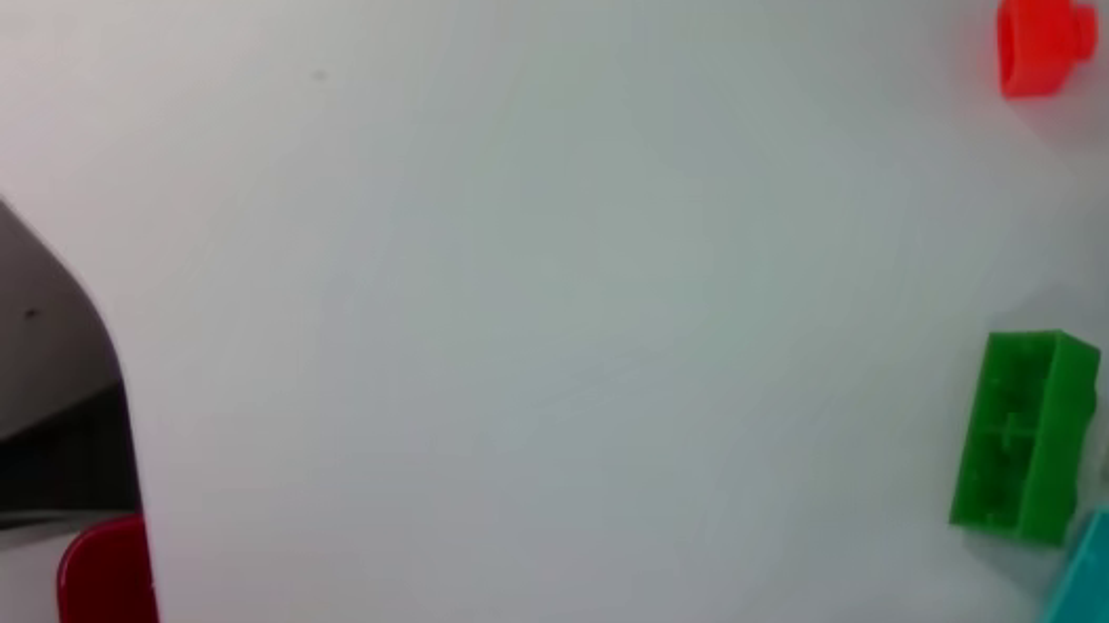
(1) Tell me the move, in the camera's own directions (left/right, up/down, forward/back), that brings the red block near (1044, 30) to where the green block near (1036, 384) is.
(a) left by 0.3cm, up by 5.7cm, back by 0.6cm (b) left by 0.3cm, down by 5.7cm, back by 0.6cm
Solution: (b) left by 0.3cm, down by 5.7cm, back by 0.6cm
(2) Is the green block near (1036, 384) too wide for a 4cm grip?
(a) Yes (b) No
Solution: (b) No
